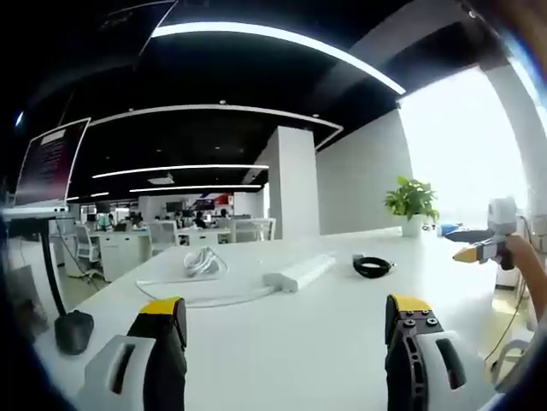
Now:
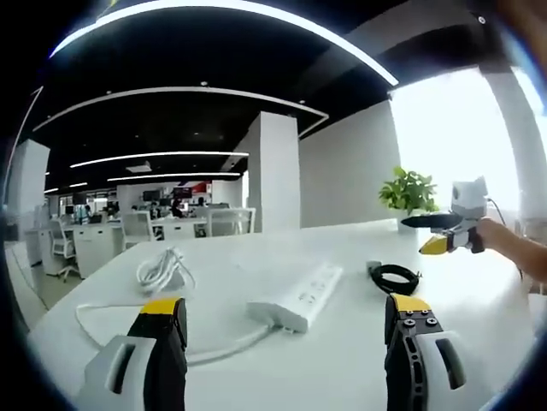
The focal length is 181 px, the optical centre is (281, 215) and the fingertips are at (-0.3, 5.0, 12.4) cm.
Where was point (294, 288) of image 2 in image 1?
[294, 265]
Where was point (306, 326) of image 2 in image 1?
[297, 286]
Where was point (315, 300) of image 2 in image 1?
[307, 272]
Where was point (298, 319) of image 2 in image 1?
[292, 282]
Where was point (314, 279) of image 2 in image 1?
[310, 263]
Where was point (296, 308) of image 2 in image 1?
[291, 274]
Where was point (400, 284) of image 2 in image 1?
[373, 269]
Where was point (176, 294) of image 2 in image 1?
[212, 277]
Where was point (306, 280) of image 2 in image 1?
[304, 263]
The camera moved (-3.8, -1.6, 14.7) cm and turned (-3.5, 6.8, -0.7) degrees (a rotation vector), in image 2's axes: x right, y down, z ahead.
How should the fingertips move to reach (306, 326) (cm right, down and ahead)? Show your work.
Same point in image 1: (297, 286)
Lens distortion: too large to triangulate
Depth by eye ≈ 18.4 cm
Right of the camera ≈ 2.9 cm
Down from the camera ≈ 13.1 cm
From the fingertips = (right, down, depth) − fingertips = (2.9, 13.1, 18.4) − (-0.3, 5.0, 12.4) = (3.2, 8.1, 6.0) cm
Would closing now pinch that exact spot? no
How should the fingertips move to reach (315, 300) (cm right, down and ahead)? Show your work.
Same point in image 1: (307, 272)
Lens distortion: too large to triangulate
Depth by eye ≈ 22.6 cm
Right of the camera ≈ 4.6 cm
Down from the camera ≈ 11.6 cm
From the fingertips = (right, down, depth) − fingertips = (4.6, 11.6, 22.6) − (-0.3, 5.0, 12.4) = (4.9, 6.6, 10.2) cm
Would closing now pinch that exact spot? no
